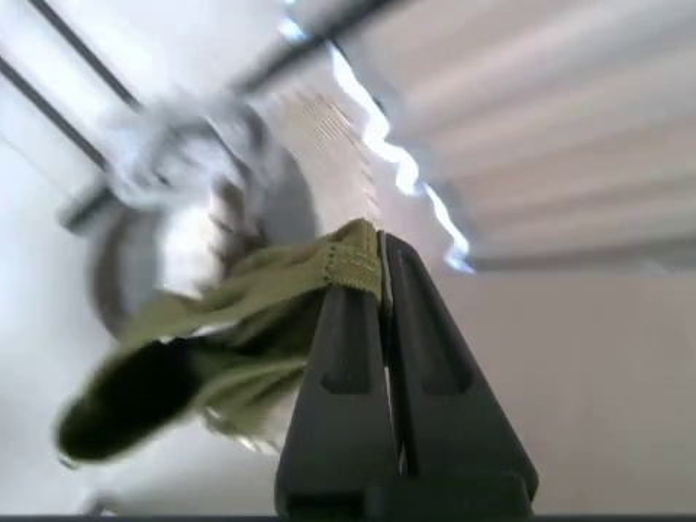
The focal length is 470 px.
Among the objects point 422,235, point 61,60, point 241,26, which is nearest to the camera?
point 61,60

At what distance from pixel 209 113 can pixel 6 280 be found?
50.5cm

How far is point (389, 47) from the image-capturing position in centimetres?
134.4

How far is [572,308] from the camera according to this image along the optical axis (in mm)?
1266

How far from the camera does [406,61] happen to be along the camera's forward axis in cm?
135.5

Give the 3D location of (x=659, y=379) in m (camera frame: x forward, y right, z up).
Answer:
(1.049, 0.687, -0.261)

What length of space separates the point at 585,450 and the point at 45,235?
115.9cm

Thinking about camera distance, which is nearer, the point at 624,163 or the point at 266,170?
the point at 266,170

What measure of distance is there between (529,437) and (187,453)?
30.07 inches

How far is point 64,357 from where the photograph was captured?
815 millimetres

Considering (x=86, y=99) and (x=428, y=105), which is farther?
(x=428, y=105)

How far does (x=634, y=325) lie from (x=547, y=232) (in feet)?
1.70

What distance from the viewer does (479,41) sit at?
1225 mm

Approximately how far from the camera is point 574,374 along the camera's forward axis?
3.742 feet

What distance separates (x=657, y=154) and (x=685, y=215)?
217 millimetres

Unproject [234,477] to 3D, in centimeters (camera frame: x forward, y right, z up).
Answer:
(102.1, -25.0, -47.6)

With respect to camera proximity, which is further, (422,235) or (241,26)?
(422,235)

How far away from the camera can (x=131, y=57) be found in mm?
958

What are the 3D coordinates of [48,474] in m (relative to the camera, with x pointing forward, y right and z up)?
(0.778, -0.510, -0.364)

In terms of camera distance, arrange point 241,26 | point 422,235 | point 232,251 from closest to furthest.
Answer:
1. point 232,251
2. point 241,26
3. point 422,235

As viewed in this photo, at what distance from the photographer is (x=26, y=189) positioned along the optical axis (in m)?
0.80

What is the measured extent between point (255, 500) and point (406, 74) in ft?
3.95

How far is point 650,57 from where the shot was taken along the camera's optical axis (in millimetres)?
1083
